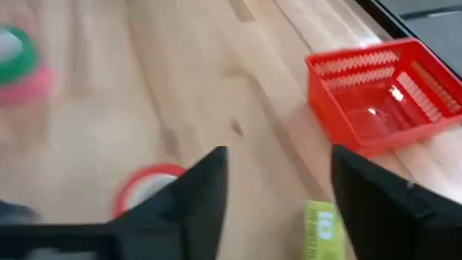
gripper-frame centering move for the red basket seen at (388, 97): 148 millimetres to the right / 55 millimetres down
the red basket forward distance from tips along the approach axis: 249 millimetres
